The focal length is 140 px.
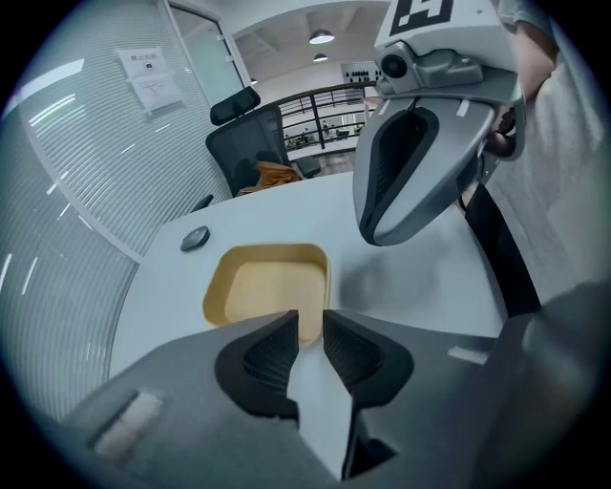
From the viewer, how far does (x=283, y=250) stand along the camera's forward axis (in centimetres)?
19.7

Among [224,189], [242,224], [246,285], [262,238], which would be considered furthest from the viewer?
[224,189]

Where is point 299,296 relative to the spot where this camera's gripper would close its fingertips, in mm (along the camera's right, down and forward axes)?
(-19, 20, 72)

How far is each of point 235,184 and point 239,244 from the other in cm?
74.6

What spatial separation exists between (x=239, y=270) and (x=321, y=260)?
0.14 metres

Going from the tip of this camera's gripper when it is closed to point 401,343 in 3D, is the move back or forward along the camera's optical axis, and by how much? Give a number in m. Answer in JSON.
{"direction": "back", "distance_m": 0.059}

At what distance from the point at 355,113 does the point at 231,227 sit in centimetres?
276.8

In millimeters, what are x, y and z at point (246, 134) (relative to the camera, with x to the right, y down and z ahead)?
(-366, -643, 715)

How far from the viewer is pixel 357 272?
0.18 m

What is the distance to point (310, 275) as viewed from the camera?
0.20m

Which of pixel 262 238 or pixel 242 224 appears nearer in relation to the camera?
pixel 262 238

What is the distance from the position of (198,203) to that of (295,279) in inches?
29.00

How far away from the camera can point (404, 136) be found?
0.08m

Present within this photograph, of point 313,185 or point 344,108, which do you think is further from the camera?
point 344,108

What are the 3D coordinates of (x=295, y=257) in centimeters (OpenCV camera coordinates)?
(-1.7, 2.4, 20.1)

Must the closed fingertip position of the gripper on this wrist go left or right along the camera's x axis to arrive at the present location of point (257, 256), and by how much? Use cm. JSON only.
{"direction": "left", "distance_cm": 8.5}

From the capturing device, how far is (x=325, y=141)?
6.969ft

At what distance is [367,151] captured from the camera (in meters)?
0.10

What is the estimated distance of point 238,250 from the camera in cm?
20.9

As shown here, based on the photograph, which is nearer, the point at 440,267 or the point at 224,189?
the point at 440,267

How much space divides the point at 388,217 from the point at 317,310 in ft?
0.46

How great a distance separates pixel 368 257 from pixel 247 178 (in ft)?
2.91

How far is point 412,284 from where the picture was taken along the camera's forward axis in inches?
6.06

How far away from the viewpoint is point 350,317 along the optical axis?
0.09 metres

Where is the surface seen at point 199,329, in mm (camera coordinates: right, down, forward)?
(-180, 147, 183)

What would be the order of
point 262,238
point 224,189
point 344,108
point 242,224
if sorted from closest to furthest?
1. point 262,238
2. point 242,224
3. point 224,189
4. point 344,108

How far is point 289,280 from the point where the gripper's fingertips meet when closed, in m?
0.09
